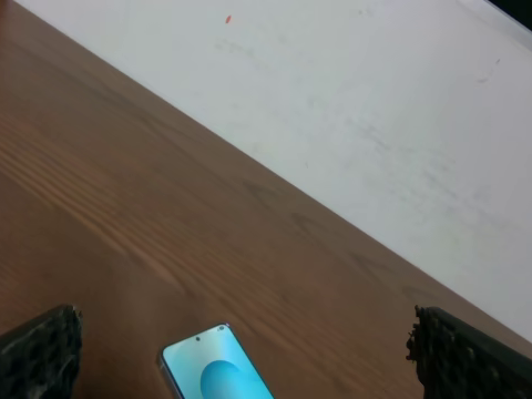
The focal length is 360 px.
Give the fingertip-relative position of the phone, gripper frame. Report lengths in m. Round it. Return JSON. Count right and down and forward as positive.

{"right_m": -0.03, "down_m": 0.15, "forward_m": 0.11}

